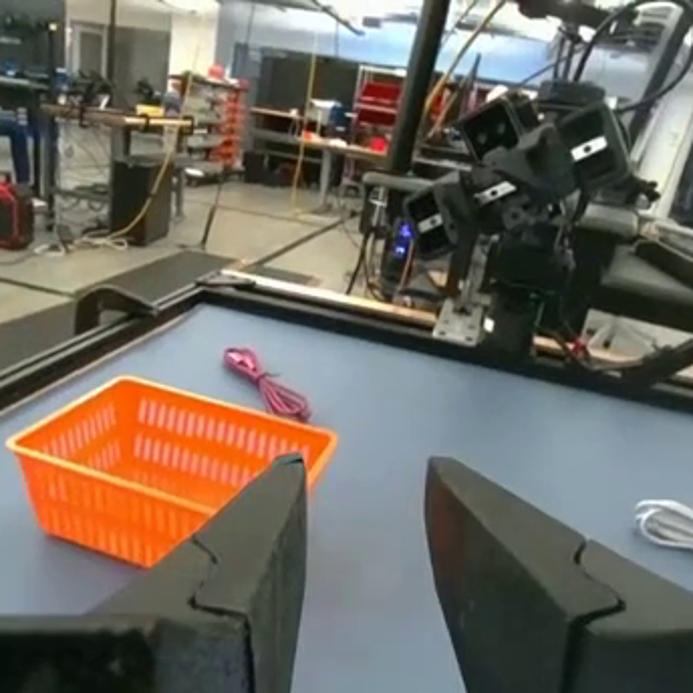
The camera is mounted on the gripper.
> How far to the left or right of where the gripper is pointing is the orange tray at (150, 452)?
left: 4.3 inches
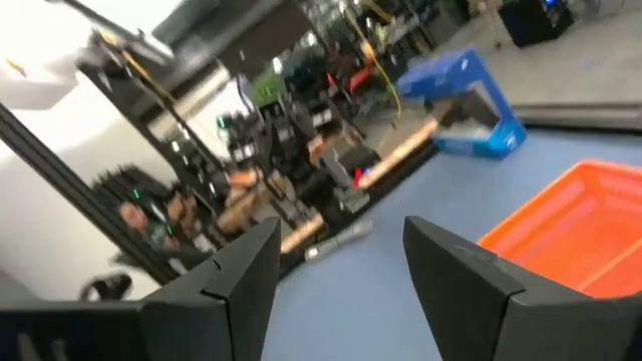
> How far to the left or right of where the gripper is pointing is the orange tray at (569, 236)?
right: 9.3 inches
